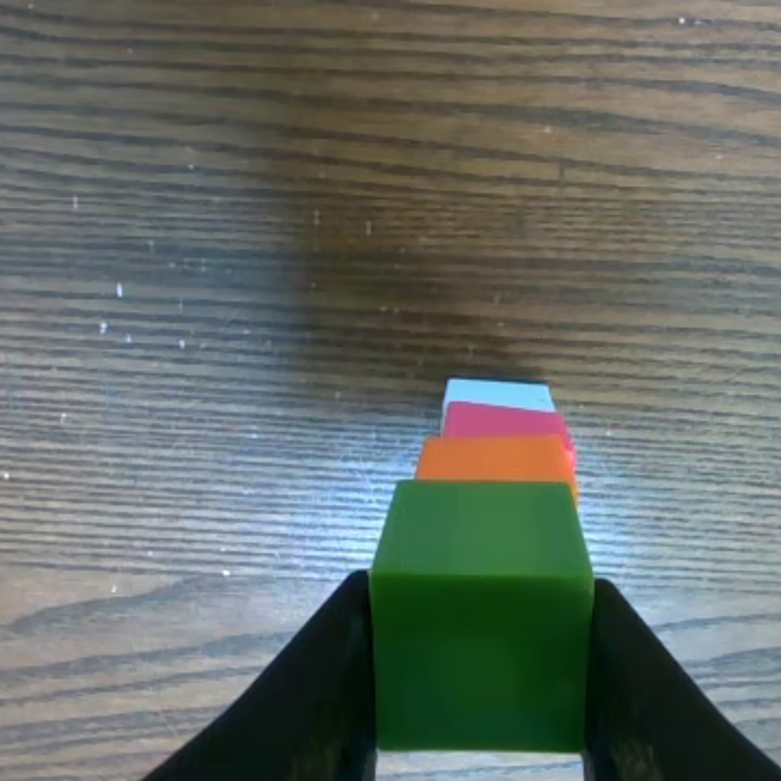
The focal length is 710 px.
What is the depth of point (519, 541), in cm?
9.0
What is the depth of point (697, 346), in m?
0.181
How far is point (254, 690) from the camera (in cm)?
6.6
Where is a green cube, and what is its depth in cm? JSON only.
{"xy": [482, 582], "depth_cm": 8.2}
